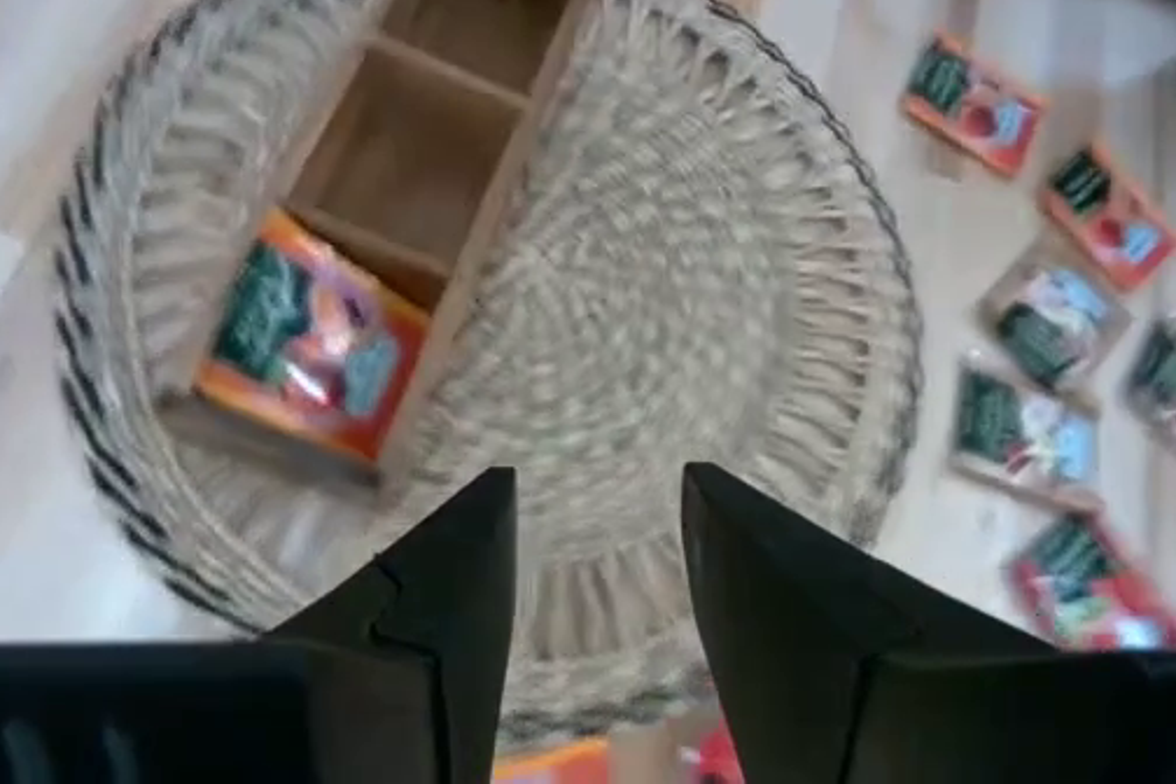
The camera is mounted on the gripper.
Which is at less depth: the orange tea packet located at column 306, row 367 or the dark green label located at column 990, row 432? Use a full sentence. Of the orange tea packet located at column 306, row 367 and the dark green label located at column 990, row 432, the one in front from the camera's view is the orange tea packet.
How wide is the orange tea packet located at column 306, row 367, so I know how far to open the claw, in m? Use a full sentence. Side to side, the width of the orange tea packet located at column 306, row 367 is about 0.063 metres.
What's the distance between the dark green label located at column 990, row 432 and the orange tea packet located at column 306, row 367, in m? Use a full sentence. As the crow flies, the dark green label located at column 990, row 432 to the orange tea packet located at column 306, row 367 is 0.317 metres.
